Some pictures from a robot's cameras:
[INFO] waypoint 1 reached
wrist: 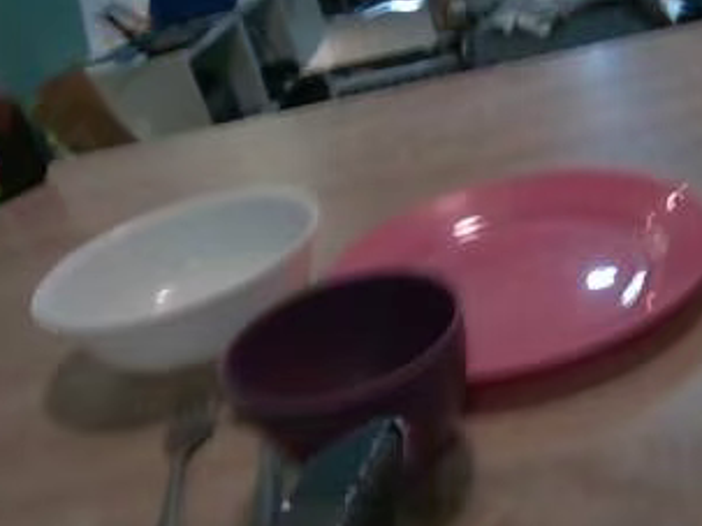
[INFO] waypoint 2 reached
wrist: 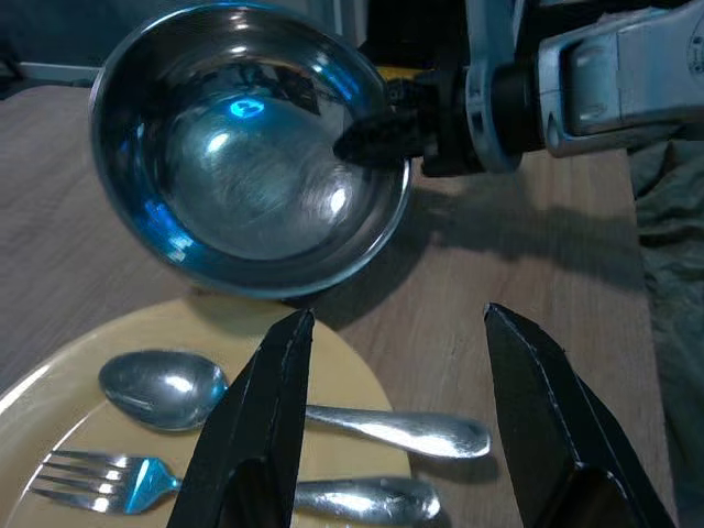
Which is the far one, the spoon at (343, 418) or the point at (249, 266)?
point at (249, 266)
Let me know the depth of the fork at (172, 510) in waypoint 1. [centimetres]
39.4
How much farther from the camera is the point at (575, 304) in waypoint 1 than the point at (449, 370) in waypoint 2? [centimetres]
19.4
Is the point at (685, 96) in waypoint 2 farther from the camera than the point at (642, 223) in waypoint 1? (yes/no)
No.
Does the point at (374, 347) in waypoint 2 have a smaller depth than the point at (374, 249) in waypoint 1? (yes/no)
Yes.
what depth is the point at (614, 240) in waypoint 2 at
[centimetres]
28.9
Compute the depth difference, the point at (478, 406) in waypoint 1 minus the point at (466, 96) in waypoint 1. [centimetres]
-41.8
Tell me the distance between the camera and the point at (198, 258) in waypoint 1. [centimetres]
56.1
